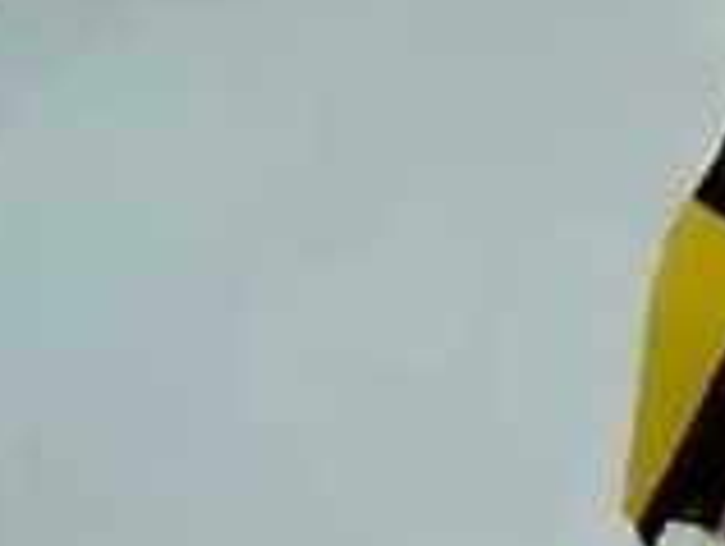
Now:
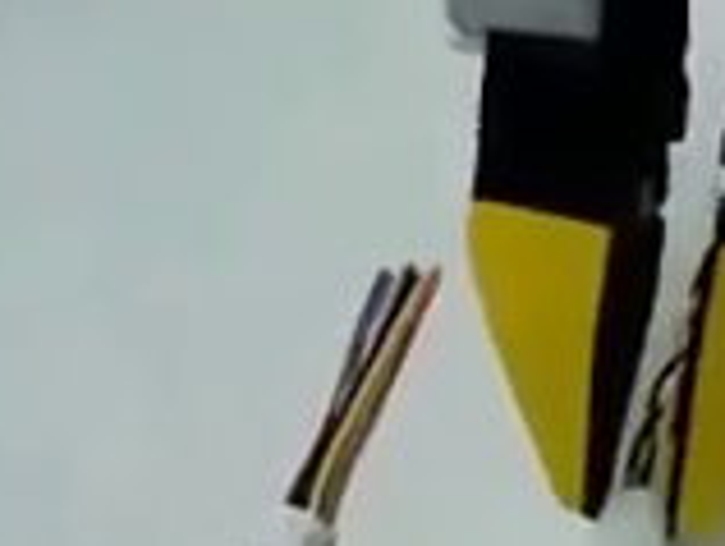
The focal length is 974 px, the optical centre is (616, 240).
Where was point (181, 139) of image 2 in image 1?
[524, 102]
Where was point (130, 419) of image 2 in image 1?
[435, 380]
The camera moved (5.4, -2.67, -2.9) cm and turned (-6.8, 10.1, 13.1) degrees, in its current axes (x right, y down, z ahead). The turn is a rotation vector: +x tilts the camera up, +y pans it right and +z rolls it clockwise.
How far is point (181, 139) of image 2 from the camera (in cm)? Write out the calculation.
In image 1: (524, 102)
Lens distortion: too large to triangulate
Estimated depth ≈ 29.0 cm
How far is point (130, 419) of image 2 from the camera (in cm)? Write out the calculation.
In image 1: (435, 380)
Lens distortion: too large to triangulate
Estimated depth ≈ 21.4 cm
